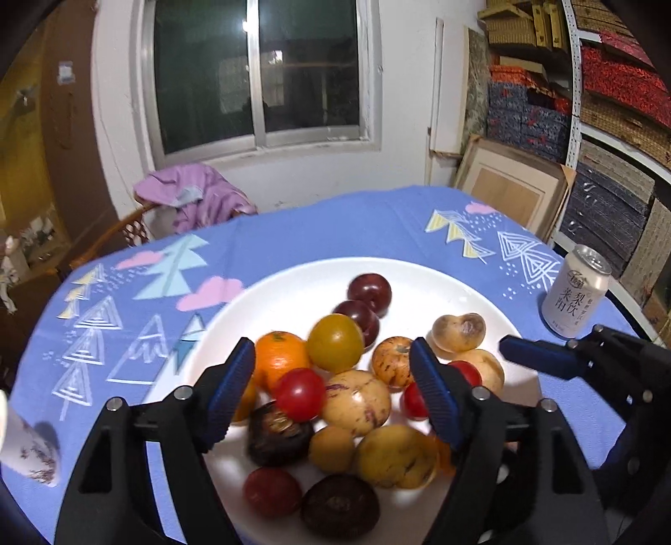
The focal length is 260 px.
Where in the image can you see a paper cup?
(25, 444)

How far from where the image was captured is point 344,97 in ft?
3.569

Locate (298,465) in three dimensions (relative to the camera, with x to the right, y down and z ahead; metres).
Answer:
(-0.020, 0.112, 0.122)

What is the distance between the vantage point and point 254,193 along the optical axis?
1.154 metres

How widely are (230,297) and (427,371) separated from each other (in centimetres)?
22.5

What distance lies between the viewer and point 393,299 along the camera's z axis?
24.1 cm

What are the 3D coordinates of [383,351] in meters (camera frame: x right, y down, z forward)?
(0.035, 0.050, 0.165)

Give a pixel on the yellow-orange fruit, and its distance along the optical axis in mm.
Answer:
[335, 343], 151 mm

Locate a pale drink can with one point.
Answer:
(575, 293)

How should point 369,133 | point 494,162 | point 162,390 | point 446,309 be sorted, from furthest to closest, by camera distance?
point 369,133 > point 494,162 > point 446,309 > point 162,390

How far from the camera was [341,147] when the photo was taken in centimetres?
115.0

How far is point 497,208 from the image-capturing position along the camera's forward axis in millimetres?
1024

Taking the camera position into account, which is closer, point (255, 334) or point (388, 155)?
point (255, 334)

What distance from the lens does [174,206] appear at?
2.601 feet

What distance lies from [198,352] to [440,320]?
0.601 ft

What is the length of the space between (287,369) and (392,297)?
13.0cm

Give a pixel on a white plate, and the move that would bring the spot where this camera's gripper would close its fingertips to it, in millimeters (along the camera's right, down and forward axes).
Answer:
[293, 276], offset (-36, -35, 110)

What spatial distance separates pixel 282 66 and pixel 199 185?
2.406 ft

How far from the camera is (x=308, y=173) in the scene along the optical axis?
3.831ft

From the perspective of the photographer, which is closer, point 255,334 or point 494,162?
point 255,334

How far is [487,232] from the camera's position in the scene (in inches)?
14.13
